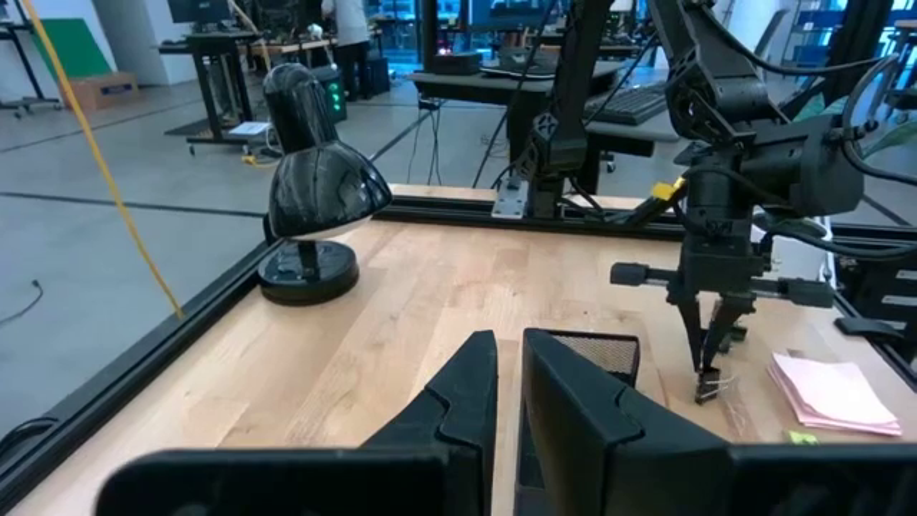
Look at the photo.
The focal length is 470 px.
**Question:** Lateral offset, tool tip to the black lamp at (310, 194)?
**Answer:** left by 15.8 cm

**Question:** What's the approach-axis offset to the black lamp at (310, 194) from the fingertips?
**Answer:** about 34.6 cm

